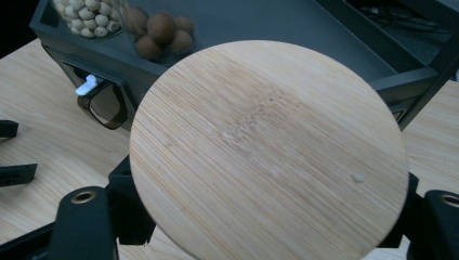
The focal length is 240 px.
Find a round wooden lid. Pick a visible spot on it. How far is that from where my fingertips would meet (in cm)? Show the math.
Where the fingertips would meet: pixel (247, 143), depth ≈ 11.2 cm
Round wooden lid: pixel (270, 160), depth ≈ 6.7 cm
Ahead = object depth − fingertip depth = 6.7 − 11.2 = -4.5 cm
Right of the fingertips ≈ 0.3 cm
Down from the fingertips ≈ 0.2 cm
Distance = √(ahead² + right² + down²) = √((-4.5)² + 0.3² + 0.2²) = 4.5 cm
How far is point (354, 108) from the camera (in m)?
0.07
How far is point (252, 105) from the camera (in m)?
0.07
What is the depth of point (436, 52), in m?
1.38
